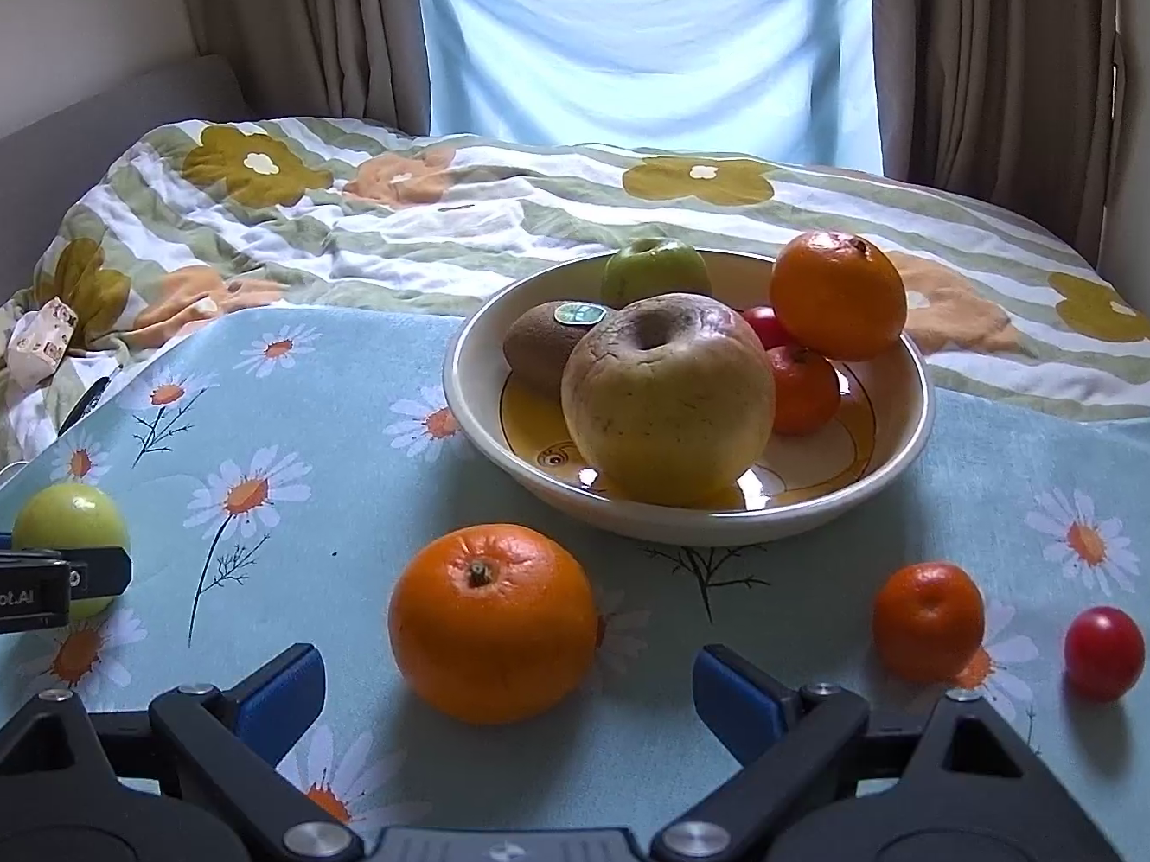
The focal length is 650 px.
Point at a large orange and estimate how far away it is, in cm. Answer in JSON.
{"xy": [493, 622], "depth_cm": 15.9}
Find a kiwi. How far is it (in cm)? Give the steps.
Position in the image: (547, 337)
Edges: (522, 382), (571, 300)
Span in the image = sqrt((571 - 522)**2 + (382 - 300)**2) = 96 px
True span ~ 4.0 cm
Depth = focal length * true span / span in the image = 650 * 4.0 / 96 = 27.1 cm
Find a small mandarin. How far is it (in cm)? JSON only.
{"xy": [929, 622], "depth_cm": 15.0}
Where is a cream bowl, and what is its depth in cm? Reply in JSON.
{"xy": [900, 452], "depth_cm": 18.7}
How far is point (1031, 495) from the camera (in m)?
0.204
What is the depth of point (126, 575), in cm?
20.5
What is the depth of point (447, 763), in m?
0.172
